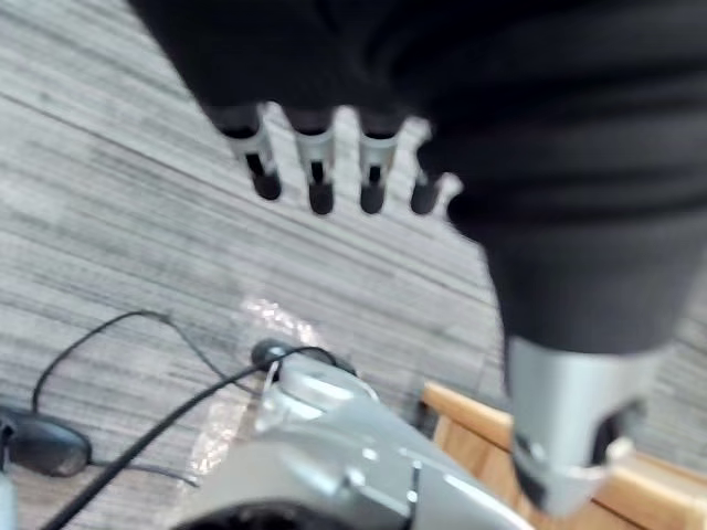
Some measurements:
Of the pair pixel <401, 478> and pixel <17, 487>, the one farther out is pixel <17, 487>.
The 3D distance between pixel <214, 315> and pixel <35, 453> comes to 27.7 centimeters.
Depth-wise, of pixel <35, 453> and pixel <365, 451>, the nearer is pixel <365, 451>.
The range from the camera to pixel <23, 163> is 46.1 centimeters.
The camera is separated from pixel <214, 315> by 51.5 centimeters.
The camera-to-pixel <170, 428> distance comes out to 49.0 centimeters.
